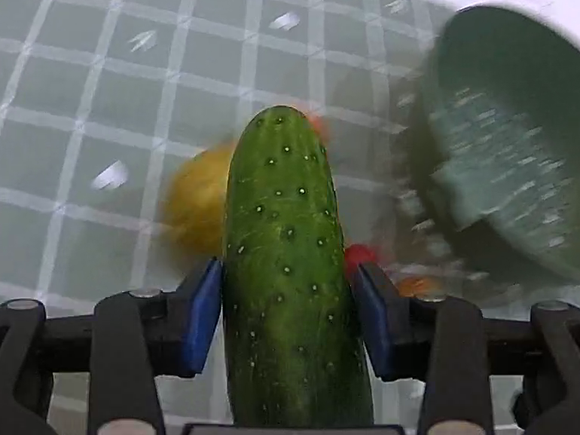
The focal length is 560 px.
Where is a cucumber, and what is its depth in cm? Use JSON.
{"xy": [292, 339], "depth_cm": 12.3}
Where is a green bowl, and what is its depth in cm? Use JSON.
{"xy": [526, 148], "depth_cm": 41.7}
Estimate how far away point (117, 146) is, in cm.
30.9
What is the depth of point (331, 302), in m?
0.13
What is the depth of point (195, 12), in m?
0.38
